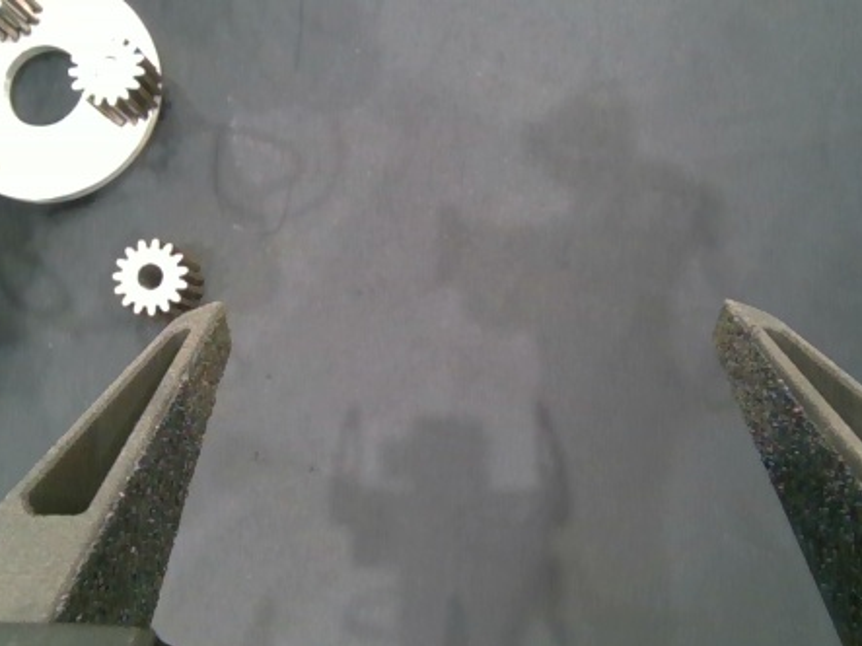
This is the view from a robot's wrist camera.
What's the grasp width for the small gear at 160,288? about 4.6 cm
